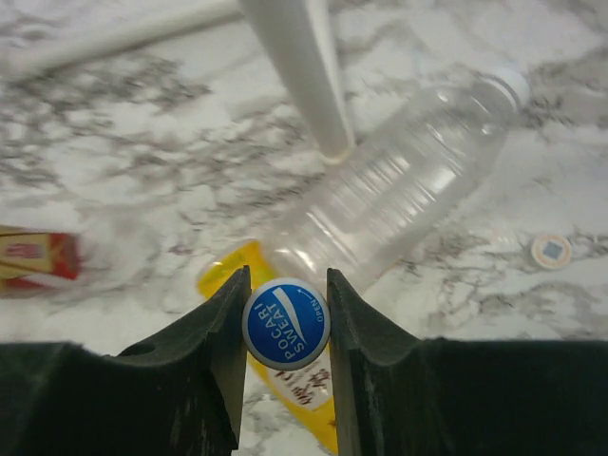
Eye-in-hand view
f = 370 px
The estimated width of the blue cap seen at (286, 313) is 1 in.
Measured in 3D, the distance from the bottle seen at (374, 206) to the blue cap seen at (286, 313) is 6 in.
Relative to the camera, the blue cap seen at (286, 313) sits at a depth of 5 in.
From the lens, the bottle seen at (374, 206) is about 10 in away.
